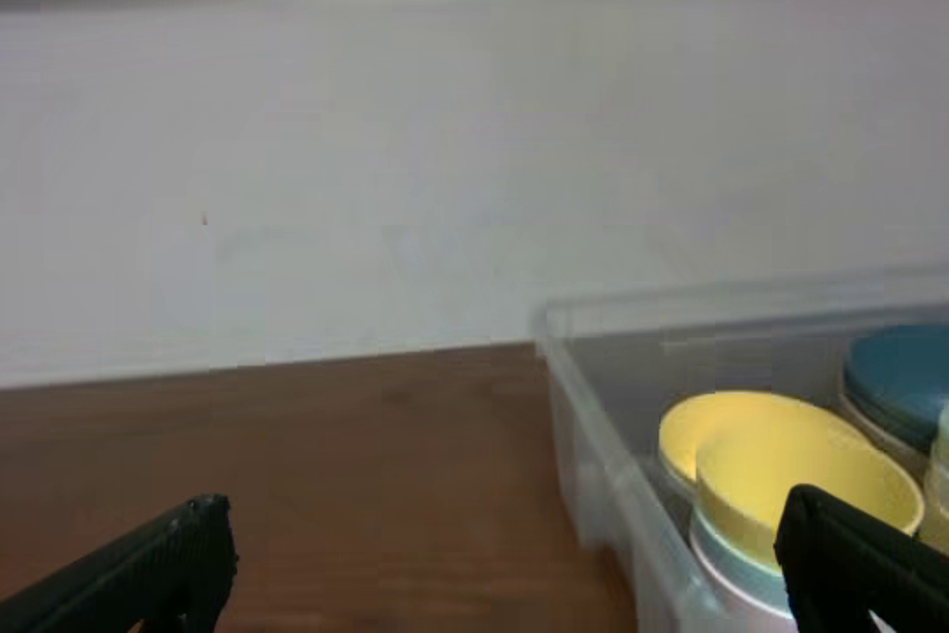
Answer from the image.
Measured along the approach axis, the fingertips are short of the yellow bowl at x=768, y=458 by 118 mm.
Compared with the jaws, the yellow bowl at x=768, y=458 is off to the right.
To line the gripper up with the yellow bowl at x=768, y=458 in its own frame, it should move 116 mm right and 86 mm down.
